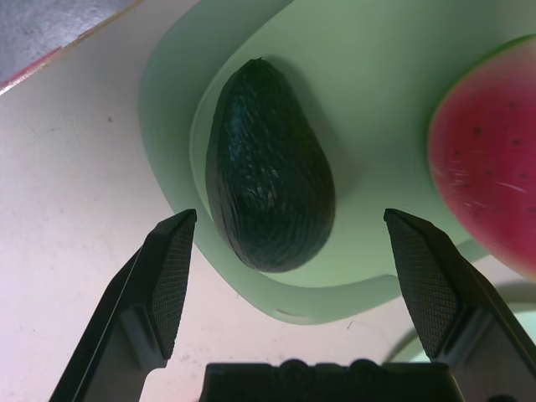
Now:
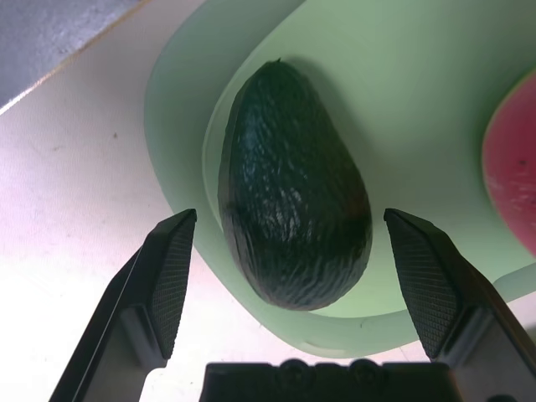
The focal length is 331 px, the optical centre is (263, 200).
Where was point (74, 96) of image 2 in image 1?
[71, 82]
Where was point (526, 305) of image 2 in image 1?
hidden
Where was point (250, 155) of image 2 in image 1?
[236, 138]
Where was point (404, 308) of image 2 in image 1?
[363, 279]
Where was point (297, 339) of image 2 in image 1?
[270, 308]
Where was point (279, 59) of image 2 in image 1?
[260, 58]
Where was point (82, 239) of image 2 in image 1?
[74, 215]
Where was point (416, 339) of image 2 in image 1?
[374, 307]
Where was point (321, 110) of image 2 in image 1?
[295, 103]
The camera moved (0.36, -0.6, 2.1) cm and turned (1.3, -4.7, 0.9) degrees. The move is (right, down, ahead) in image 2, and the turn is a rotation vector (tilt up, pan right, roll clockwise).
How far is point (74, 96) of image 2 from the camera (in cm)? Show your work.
In image 1: (71, 82)
Lens distortion: small
Corrected for the turn = (71, 82) rotated by (-1.3, 4.7, -0.9) degrees = (105, 98)
Disparity in x = 105 - 74 = 31 px
Pixels from centre = 105 - 263 = -158 px
Depth = (focal length * move right - pixels from centre * move ahead) / disparity = (331 * 0.36 - (-158) * 2.1) / 31 = (119.16 - (-331.8)) / 31 = 450.96 / 31 = 14.5 cm
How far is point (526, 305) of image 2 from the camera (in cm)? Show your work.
In image 1: hidden, so can't triangulate
Estimated depth: about 18.4 cm
